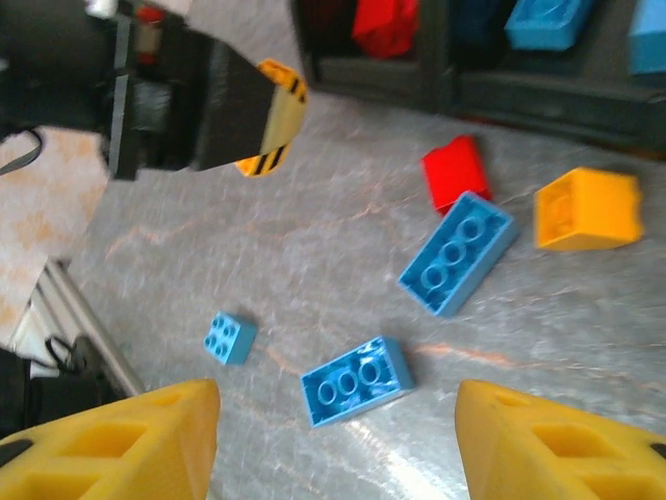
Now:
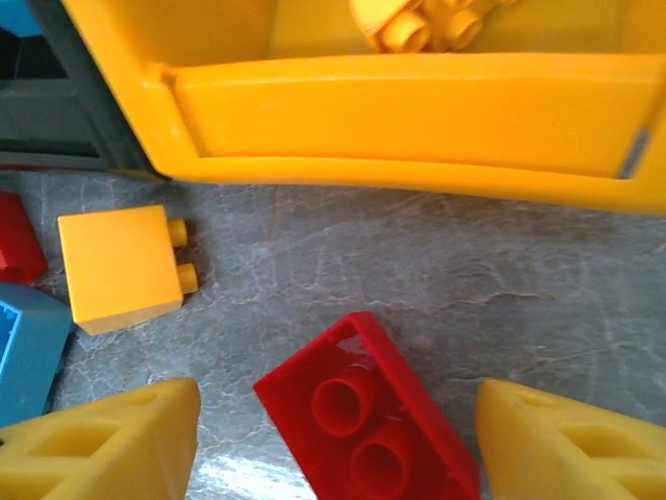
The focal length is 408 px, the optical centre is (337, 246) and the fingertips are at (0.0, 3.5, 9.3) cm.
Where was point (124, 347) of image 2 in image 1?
[549, 263]
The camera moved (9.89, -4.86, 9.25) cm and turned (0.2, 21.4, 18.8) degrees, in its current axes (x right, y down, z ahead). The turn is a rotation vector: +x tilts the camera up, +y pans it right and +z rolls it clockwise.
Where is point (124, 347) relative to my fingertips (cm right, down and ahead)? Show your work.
In image 1: (549, 263)
Lens distortion: small
Corrected for the turn = (549, 263) rotated by (-0.2, -21.4, -18.8) degrees = (378, 224)
Shift in x = 378 - 124 = 254 px
Pixels from centre = 378 - 337 = 41 px
Depth = (focal length · move right - pixels from centre · move ahead) / shift = (408 · 9.89 - 41 · 9.25) / 254 = (4035.12 - 379.25) / 254 = 3655.87 / 254 = 14.4 cm
Right of the camera = (x - centre x) · depth / focal length = (124 - 337) · 14.4 / 408 = -7.5 cm
Down from the camera = (y - centre y) · depth / focal length = (347 - 246) · 14.4 / 408 = 3.6 cm
From the fingertips = (right, down, depth) - fingertips = (-7.5, 3.6, 14.4) - (0.0, 3.5, 9.3) = (-7.5, 0.1, 5.1) cm
Between the fingers? no
